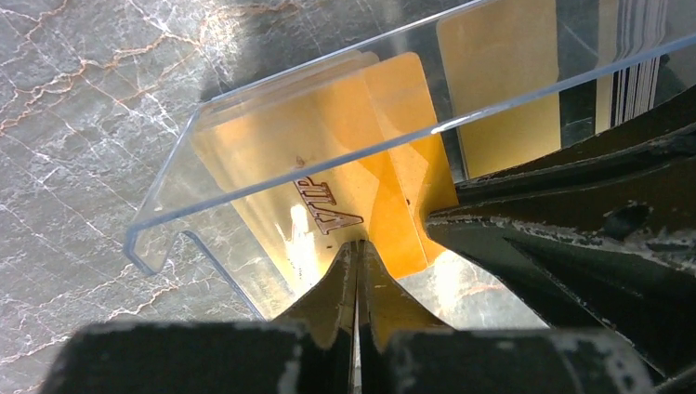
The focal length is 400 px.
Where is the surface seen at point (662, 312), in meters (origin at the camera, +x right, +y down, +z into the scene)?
(0.075, 0.028, 0.092)

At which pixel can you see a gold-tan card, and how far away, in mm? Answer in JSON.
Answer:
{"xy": [502, 80], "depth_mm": 131}

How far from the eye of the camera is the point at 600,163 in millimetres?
89

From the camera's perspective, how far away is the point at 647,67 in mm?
130

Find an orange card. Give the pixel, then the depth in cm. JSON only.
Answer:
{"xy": [400, 116], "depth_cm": 12.3}

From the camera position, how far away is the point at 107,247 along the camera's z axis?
6.32 inches

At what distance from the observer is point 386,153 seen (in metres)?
0.127

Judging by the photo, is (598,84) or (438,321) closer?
(438,321)

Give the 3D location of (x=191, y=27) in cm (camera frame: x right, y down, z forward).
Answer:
(-4.5, -4.8, 11.7)

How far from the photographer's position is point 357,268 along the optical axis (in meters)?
0.114

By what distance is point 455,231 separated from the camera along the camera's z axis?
0.426 feet

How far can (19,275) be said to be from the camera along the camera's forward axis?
0.538 feet

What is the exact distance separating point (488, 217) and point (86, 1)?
12.5 centimetres

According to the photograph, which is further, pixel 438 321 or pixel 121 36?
pixel 121 36

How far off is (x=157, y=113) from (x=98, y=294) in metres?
0.093

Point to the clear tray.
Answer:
(163, 210)

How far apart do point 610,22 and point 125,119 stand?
15.7 cm

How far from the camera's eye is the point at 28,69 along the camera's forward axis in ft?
0.391

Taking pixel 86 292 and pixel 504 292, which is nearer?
pixel 86 292

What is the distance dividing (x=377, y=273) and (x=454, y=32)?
0.077 metres
